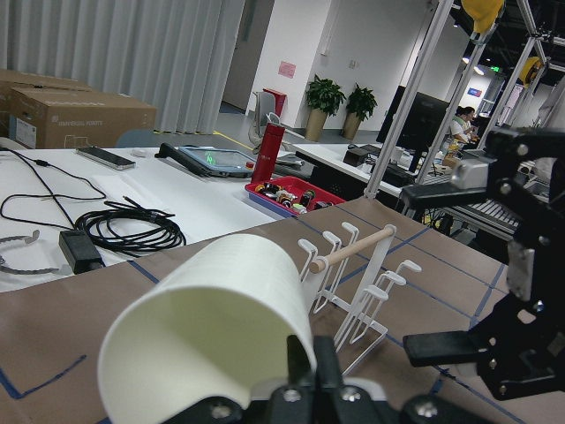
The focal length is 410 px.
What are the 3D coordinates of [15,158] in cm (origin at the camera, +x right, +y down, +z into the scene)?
(-70.4, -14.4, 106.8)

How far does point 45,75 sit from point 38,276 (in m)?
3.188

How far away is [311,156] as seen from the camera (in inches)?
88.47

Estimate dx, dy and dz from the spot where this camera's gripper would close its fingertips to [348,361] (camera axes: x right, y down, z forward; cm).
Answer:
(8.1, 16.0, 44.2)

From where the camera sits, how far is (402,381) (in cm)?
59.9

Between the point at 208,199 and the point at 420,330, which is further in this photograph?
the point at 208,199

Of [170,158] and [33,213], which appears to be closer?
[33,213]

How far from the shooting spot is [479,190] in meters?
0.202

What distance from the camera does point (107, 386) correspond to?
0.149 metres

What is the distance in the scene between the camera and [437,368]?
2.137ft

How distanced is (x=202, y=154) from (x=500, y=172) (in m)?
1.354

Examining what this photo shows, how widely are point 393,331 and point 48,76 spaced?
3509mm

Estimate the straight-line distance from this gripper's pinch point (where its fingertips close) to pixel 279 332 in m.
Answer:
0.050

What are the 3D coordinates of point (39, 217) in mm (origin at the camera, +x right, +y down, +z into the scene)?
(-509, 8, 849)

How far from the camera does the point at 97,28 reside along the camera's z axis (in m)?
3.376

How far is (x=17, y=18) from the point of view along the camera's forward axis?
2928 mm

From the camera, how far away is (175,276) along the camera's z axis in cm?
15.6

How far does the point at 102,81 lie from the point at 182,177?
2.833 meters

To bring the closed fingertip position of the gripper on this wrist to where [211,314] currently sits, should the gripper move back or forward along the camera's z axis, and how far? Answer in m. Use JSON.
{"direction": "forward", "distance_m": 0.051}

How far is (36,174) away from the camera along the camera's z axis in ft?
3.343

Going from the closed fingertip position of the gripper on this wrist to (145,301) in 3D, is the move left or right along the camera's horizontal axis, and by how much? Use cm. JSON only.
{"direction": "left", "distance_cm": 6.3}

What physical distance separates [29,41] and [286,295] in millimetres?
3717

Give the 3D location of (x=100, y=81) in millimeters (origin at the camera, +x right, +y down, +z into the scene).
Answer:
(-1616, -1157, 3584)

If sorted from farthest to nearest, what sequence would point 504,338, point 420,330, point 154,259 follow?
1. point 420,330
2. point 154,259
3. point 504,338

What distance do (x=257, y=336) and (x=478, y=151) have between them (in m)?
0.147

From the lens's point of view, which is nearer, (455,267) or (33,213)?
(33,213)

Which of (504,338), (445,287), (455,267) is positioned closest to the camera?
(504,338)
